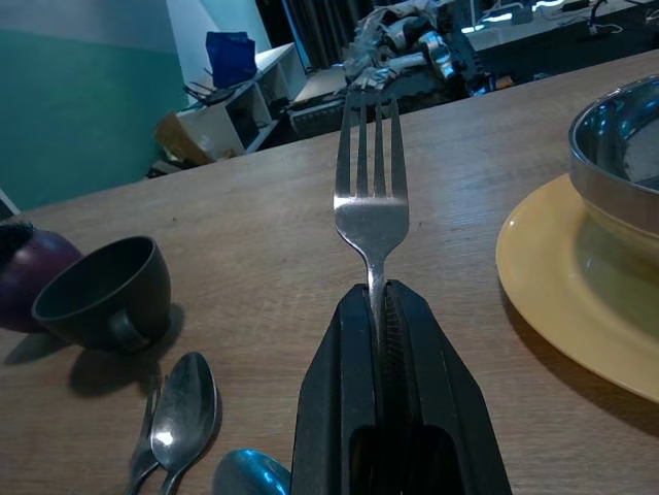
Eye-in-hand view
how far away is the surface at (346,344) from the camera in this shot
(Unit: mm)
80 mm
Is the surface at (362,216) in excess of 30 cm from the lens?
No
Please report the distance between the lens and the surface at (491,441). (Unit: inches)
2.7 in
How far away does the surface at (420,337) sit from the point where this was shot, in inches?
3.1 in
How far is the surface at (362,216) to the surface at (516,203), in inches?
8.6 in
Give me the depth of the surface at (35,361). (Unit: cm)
33.4 cm
